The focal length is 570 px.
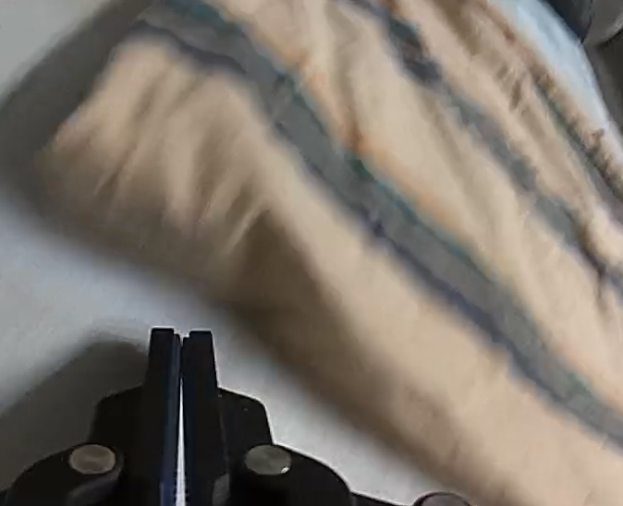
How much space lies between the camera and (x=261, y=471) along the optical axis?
7.6 centimetres

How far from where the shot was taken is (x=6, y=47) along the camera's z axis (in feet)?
0.389

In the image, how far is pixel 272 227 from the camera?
151mm

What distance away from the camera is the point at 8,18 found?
0.121 m

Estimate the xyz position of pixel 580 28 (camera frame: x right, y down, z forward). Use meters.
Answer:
(0.687, -0.517, 1.211)

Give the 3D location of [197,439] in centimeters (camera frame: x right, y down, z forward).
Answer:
(-1.6, 2.9, 8.3)

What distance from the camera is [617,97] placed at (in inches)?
89.61

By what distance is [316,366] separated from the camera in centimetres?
16.6

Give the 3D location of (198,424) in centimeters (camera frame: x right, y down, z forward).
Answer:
(-1.7, 2.7, 8.7)

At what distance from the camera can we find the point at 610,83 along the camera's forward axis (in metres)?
2.337

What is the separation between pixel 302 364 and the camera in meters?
0.166

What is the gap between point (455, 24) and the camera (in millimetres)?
303
